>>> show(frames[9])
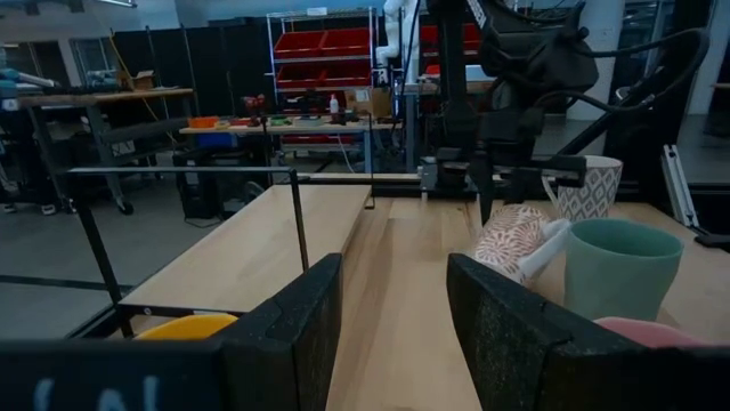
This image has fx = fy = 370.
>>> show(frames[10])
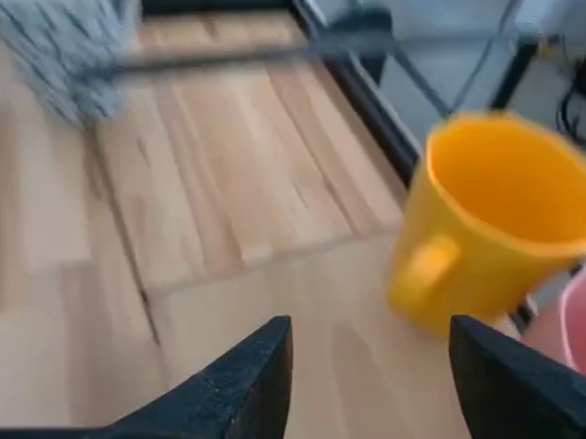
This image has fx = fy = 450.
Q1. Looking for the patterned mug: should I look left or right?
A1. Left

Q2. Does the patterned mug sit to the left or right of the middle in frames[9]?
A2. Right

